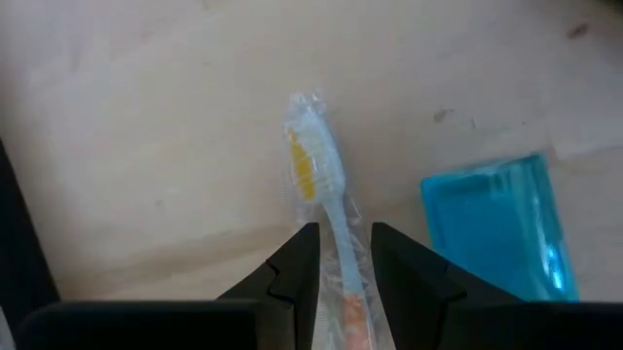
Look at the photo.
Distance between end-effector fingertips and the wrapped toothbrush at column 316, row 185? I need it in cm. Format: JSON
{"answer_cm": 1.9}
